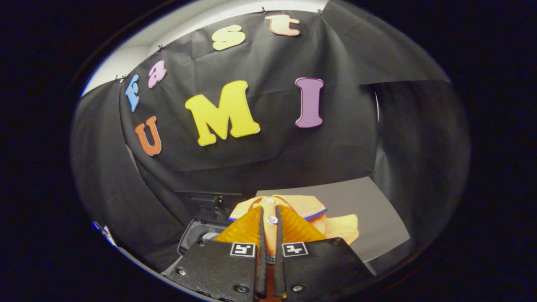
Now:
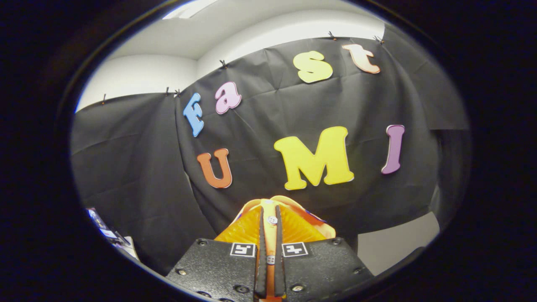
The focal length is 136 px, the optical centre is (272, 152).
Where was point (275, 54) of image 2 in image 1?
[201, 33]
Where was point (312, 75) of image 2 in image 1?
[225, 43]
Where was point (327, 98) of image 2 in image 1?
[232, 59]
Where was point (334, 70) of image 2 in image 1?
[248, 37]
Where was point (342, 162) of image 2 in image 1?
[245, 113]
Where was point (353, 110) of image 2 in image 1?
[257, 67]
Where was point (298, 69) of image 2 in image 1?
[213, 41]
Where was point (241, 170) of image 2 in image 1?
[166, 134]
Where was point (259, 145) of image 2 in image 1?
[176, 107]
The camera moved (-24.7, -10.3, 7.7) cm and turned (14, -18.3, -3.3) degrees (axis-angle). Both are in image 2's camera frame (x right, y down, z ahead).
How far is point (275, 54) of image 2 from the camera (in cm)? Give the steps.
In image 1: (201, 33)
Lens distortion: too large to triangulate
Depth ≈ 58.0 cm
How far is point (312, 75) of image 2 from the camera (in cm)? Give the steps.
In image 1: (225, 43)
Lens distortion: too large to triangulate
Depth ≈ 54.2 cm
